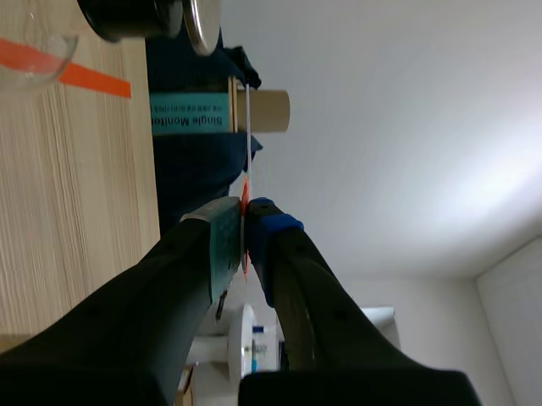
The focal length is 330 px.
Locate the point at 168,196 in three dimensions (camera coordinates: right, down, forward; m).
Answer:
(-0.188, -0.008, 0.577)

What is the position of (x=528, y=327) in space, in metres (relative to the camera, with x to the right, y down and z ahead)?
(1.559, 0.785, 2.021)

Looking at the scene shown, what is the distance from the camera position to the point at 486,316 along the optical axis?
2.408 meters

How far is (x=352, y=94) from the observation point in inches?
43.84

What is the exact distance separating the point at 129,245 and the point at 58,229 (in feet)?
0.450

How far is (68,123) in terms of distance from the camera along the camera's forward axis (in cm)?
28.2

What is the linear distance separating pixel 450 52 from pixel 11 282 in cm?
114.8

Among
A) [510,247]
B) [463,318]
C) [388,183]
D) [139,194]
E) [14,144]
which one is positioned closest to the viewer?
[14,144]

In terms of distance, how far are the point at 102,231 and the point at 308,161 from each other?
3.723 feet

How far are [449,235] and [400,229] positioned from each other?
1.032 feet

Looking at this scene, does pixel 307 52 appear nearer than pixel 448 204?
Yes

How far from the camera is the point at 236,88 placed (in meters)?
0.571

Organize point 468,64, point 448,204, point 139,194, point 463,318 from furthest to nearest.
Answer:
1. point 463,318
2. point 448,204
3. point 468,64
4. point 139,194

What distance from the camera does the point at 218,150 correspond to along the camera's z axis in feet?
1.812

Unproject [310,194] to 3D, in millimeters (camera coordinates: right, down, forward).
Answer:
(167, -31, 1620)

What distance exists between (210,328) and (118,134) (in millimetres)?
2333

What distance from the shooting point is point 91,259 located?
31.7 cm

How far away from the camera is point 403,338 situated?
2397mm

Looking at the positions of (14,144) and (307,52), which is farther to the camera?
(307,52)

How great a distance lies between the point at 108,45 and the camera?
0.352m

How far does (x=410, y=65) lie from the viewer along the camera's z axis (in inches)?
40.07

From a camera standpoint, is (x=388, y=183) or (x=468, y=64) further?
(x=388, y=183)

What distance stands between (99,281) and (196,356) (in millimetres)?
2145
